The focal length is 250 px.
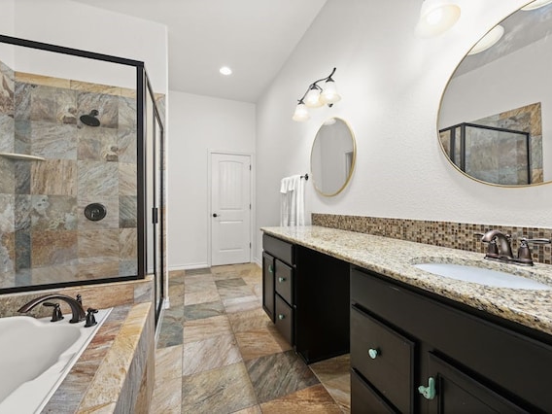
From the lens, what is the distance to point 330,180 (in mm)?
2279

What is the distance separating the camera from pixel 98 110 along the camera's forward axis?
2.46 meters

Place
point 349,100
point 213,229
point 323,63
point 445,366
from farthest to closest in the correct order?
point 213,229 > point 323,63 > point 349,100 > point 445,366

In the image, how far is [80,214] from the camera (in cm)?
233

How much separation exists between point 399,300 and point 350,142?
4.88 feet

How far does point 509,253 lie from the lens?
919 mm

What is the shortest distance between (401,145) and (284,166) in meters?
1.93

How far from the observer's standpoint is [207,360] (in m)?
1.81

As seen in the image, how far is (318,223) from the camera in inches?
98.0

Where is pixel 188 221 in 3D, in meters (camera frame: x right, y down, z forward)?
(-1.46, 0.23, 4.31)

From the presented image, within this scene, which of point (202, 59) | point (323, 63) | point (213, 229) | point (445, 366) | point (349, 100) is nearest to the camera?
point (445, 366)

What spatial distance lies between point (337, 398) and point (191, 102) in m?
4.40

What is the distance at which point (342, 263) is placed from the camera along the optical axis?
1751mm

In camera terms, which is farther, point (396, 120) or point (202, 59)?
point (202, 59)

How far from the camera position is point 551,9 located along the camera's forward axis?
89 centimetres

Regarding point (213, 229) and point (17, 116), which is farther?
point (213, 229)

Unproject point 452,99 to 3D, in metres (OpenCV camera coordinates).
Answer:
(0.91, -0.55, 1.24)

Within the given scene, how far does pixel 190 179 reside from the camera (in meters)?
4.31

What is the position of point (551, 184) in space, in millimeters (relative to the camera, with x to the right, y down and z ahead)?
(1052, -88, 897)

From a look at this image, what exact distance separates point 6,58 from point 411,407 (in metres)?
3.48

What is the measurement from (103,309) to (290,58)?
3219 millimetres

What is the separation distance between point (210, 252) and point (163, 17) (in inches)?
128
